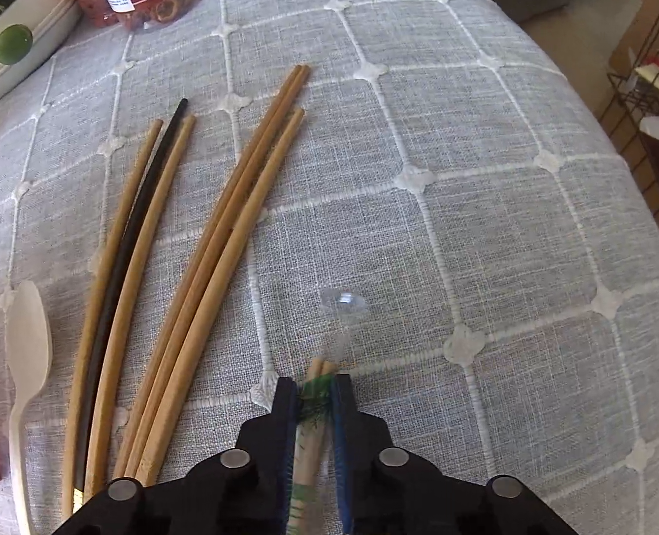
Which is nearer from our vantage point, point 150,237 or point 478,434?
point 478,434

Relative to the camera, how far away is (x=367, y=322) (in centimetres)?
13.3

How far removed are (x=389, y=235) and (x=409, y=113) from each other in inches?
2.58

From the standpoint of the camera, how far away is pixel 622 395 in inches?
4.38

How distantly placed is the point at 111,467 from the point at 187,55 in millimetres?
225

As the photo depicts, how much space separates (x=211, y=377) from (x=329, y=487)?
60mm

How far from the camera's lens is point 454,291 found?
13.4 centimetres

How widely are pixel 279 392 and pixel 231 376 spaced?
45 millimetres

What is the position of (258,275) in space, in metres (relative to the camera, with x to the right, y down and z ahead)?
(-0.027, 0.003, 0.140)

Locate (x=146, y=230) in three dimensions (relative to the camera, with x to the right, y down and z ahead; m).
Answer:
(-0.080, -0.017, 0.146)

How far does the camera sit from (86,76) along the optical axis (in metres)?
0.192

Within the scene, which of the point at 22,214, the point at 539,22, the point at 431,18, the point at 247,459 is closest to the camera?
the point at 247,459

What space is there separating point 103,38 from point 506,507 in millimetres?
344

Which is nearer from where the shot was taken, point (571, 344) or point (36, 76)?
point (571, 344)

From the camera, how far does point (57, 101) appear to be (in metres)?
0.188

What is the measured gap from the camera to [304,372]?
128 millimetres

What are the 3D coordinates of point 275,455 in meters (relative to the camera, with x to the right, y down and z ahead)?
(-0.011, 0.038, 0.067)

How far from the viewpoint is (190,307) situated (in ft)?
0.437

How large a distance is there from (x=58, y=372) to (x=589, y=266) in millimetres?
244

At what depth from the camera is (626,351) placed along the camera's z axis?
0.384ft

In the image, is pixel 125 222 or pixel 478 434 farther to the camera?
pixel 125 222

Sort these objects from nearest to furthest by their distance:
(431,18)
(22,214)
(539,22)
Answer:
(22,214)
(431,18)
(539,22)

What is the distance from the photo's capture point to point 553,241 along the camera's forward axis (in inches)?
5.40
